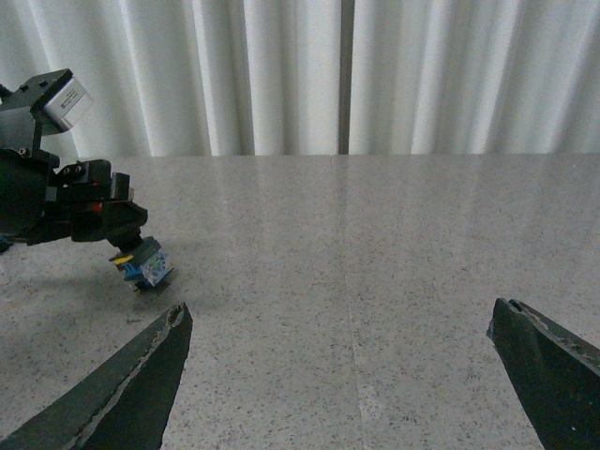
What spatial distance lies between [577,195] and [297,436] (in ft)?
1.749

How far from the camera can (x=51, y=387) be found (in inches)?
10.52

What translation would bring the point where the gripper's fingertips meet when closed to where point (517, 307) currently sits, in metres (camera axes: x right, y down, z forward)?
(0.046, -0.003, -0.009)

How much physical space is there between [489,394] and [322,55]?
0.560m

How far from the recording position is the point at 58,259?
40.9 cm

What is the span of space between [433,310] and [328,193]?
261mm

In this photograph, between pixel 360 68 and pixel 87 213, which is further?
pixel 360 68

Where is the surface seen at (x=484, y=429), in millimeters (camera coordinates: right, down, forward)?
(118, 129, 237)

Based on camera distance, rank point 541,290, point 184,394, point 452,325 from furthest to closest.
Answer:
1. point 541,290
2. point 452,325
3. point 184,394

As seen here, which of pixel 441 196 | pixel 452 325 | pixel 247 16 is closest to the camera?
pixel 452 325

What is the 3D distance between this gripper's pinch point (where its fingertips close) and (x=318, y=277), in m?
0.279

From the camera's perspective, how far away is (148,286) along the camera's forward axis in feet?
1.162

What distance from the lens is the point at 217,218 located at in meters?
0.485

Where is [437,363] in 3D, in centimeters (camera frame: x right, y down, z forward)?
(10.4, 10.2, 28.3)

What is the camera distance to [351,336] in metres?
0.308

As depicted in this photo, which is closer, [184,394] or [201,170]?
[184,394]

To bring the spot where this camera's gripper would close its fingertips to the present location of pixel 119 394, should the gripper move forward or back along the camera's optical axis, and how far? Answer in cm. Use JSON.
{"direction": "back", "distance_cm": 3.3}

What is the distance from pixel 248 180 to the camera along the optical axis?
23.54 inches

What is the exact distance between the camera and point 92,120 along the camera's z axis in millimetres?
702

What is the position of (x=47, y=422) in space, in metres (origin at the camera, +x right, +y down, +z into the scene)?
(-0.042, 0.032, 0.061)

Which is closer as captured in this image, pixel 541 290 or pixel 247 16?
pixel 541 290

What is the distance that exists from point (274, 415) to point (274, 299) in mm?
118

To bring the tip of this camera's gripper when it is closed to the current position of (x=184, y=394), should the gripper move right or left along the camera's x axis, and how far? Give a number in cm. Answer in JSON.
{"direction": "left", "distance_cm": 9.0}

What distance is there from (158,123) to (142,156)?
0.315 feet

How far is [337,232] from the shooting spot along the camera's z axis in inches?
17.78

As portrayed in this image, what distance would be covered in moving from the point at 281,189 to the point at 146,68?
13.17 inches

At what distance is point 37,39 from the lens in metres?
0.637
